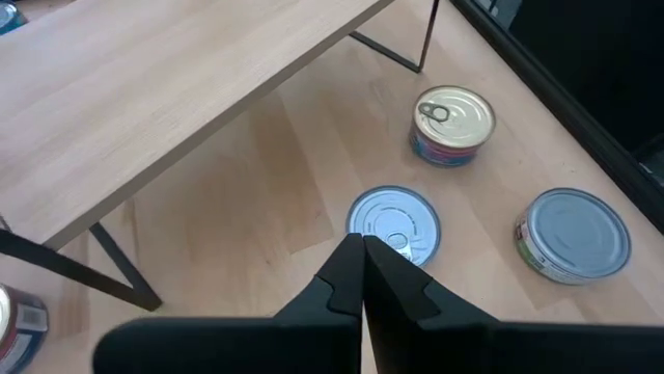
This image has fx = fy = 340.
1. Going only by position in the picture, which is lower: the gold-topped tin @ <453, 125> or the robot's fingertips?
The robot's fingertips are lower in the picture.
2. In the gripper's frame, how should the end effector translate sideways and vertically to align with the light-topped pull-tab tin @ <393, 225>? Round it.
In the gripper's own frame, pointing the fingers straight at the light-topped pull-tab tin @ <393, 225> calls for a shift of 4 cm to the right and 8 cm down.
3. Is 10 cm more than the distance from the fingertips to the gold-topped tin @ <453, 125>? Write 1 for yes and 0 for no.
0
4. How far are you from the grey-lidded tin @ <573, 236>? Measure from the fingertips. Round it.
The grey-lidded tin @ <573, 236> sits 27 cm from the gripper's fingertips.
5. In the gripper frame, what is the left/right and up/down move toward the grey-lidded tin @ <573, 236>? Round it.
To line the gripper up with the grey-lidded tin @ <573, 236> in its own frame, it should move 20 cm to the right and 8 cm down.
